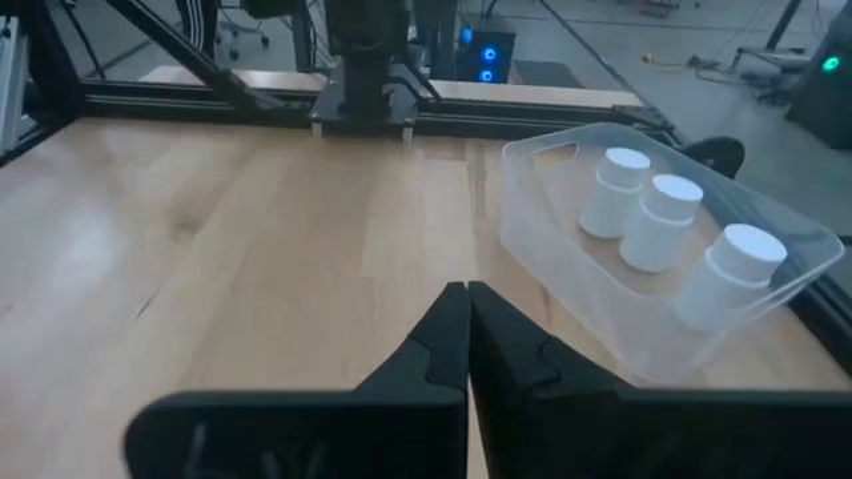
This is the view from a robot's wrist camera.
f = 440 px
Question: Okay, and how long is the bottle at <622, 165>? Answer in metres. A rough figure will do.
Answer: Roughly 0.08 metres at its longest.

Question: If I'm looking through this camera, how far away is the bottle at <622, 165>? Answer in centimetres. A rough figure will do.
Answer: 34 centimetres from the camera.

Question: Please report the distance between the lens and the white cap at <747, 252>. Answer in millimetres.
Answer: It's roughly 268 millimetres from the lens.

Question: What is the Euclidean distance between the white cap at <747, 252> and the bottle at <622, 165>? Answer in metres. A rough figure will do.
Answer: That's roughly 0.11 metres.

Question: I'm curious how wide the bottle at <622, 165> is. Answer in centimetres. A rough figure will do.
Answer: The bottle at <622, 165>: about 3 centimetres.

